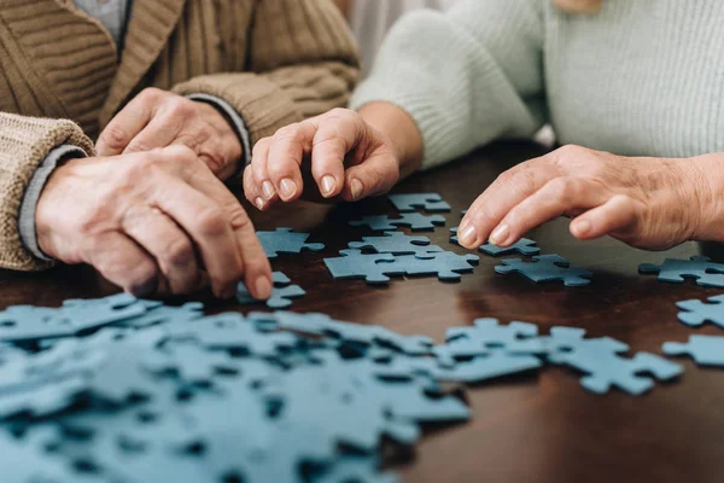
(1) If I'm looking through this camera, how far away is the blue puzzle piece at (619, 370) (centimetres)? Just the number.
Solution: 55.6
